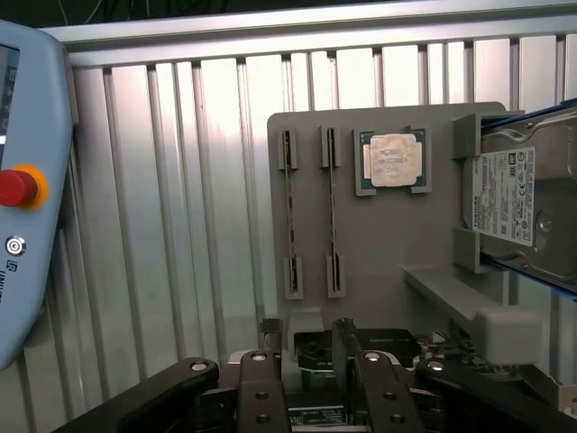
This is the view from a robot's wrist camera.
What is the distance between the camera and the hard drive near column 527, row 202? 22.3 cm
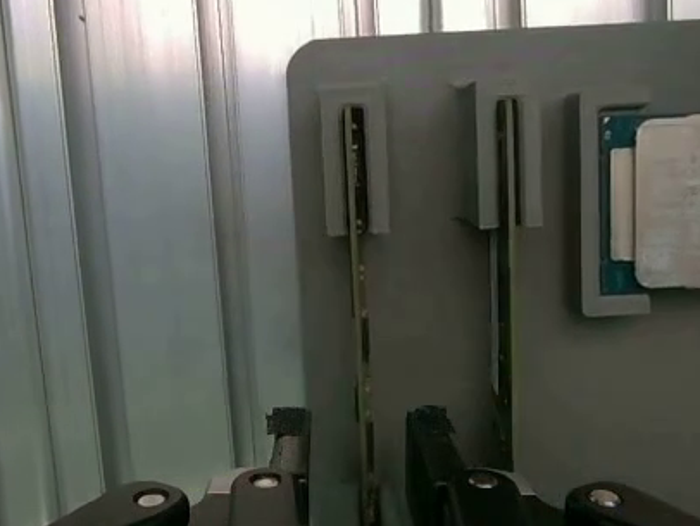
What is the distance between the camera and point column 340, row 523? 19.8 cm
